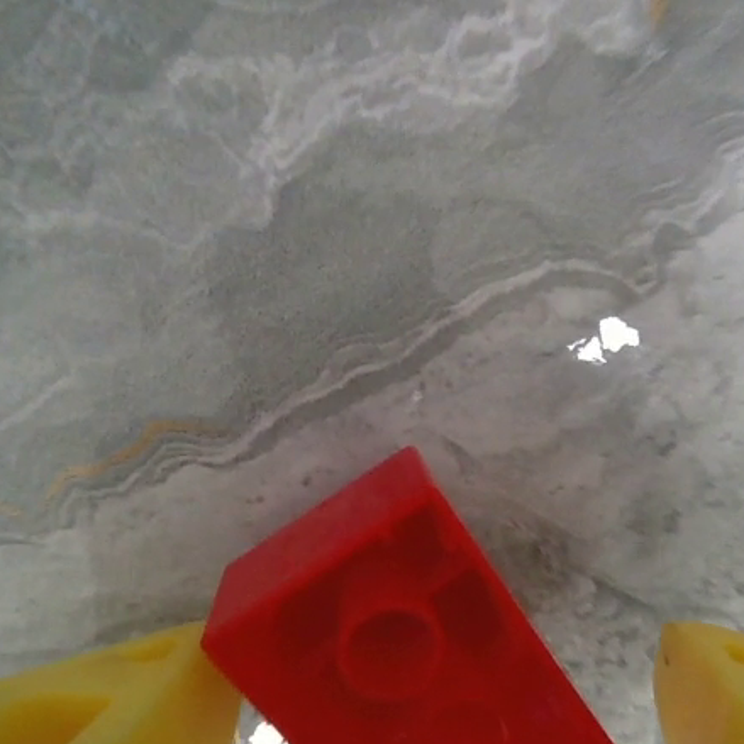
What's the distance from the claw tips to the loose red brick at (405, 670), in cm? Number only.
1.5

